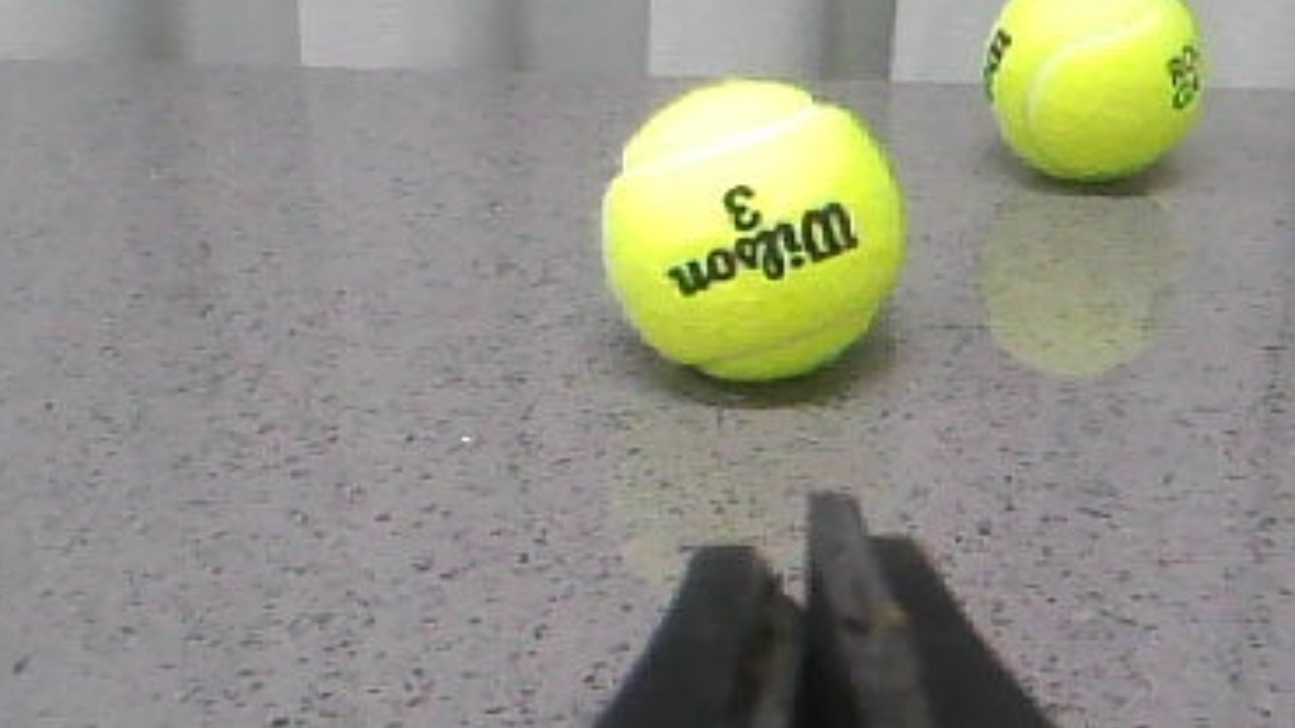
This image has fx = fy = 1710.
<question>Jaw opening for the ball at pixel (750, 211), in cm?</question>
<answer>6.6 centimeters</answer>
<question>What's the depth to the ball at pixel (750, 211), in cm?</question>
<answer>36.5 centimeters</answer>
